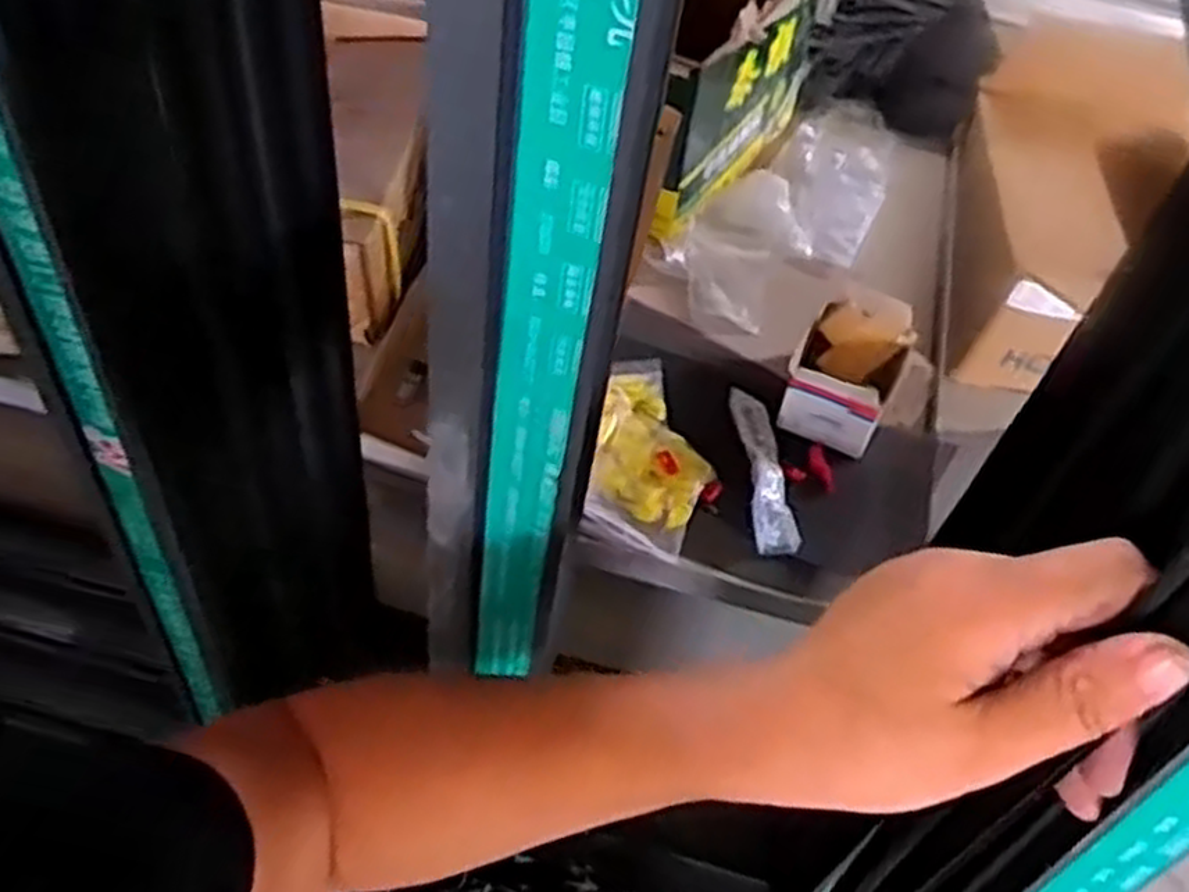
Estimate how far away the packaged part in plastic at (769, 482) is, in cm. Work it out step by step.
Edge pixels: (747, 393), (779, 556)
Physical size ≈ 15.9 cm
Size in the image = sqrt((779 - 747)^2 + (556 - 393)^2) = 166 px
Focal length ≈ 1010 px
Depth = focal length * physical size / size in the image = 1010 * 15.9 / 166 = 96.7 cm
